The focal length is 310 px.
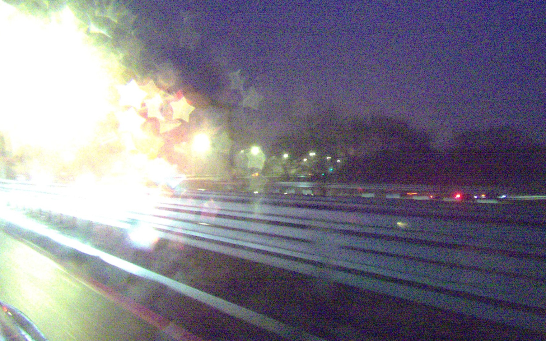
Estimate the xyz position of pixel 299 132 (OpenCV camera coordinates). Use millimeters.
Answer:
(2600, -3646, 31069)

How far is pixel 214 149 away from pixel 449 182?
678 inches

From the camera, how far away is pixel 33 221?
28.2 ft

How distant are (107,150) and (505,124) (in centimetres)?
8570

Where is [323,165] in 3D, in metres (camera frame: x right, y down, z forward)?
(5.27, -0.54, 32.60)

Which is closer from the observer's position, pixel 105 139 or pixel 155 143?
pixel 155 143

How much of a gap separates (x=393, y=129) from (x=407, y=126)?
4.13ft

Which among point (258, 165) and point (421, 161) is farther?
point (258, 165)

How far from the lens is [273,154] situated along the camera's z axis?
6069cm

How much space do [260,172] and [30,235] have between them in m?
42.4

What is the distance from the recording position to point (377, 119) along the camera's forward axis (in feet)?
107

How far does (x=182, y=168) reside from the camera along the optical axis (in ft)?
176

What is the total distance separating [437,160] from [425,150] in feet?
9.28

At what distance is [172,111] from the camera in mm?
22551

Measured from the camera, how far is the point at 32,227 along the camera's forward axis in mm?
8426

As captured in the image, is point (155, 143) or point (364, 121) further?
point (155, 143)

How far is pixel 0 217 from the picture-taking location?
1071 centimetres

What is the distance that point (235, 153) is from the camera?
85.7 ft

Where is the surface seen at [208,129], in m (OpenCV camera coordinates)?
(-4.83, -3.02, 23.42)

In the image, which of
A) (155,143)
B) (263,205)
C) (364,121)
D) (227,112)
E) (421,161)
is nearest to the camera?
(263,205)

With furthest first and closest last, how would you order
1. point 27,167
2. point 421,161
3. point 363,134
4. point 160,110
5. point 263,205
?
point 363,134
point 421,161
point 160,110
point 27,167
point 263,205

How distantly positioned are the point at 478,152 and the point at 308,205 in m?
47.4

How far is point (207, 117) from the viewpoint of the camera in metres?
23.8
